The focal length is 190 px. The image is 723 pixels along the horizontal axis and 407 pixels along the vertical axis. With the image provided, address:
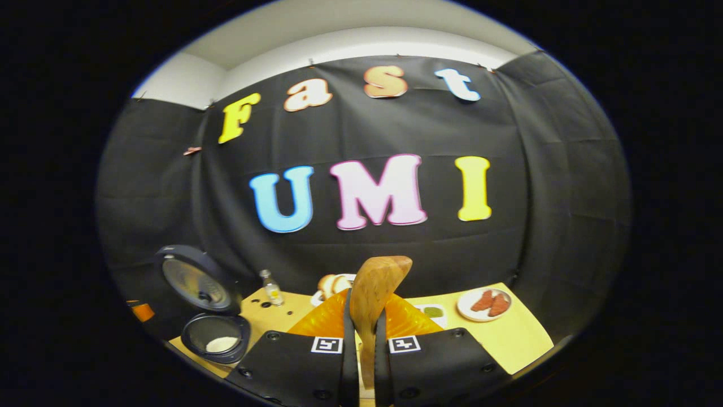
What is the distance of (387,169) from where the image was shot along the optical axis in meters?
0.687

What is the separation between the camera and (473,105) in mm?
638

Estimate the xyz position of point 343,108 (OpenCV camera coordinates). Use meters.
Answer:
(-0.088, -0.500, 0.681)

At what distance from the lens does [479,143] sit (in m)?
0.651

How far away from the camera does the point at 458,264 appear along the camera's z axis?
68.5 centimetres

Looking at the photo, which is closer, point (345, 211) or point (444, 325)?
point (444, 325)

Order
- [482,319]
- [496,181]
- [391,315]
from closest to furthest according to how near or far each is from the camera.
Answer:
[391,315] < [482,319] < [496,181]

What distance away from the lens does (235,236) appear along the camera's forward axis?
0.716 m

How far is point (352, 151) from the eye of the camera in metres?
0.691

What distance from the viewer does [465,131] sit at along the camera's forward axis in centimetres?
65.3

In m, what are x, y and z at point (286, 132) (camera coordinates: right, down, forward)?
(-0.348, -0.390, 0.703)

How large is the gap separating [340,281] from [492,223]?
0.697 metres

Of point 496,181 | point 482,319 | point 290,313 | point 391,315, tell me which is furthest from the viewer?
point 496,181

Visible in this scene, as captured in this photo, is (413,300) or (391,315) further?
(413,300)

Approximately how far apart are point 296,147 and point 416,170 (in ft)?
1.695

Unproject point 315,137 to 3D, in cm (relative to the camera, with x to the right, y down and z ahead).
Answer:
(-20.3, -34.3, 69.7)

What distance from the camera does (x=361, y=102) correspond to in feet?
2.212

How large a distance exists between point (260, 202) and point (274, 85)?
29.97 inches

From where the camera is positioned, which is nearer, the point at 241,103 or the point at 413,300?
the point at 413,300

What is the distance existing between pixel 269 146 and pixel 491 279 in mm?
1308

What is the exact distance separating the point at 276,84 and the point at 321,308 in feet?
3.744

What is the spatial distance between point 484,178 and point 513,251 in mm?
462

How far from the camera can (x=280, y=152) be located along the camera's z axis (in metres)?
0.711
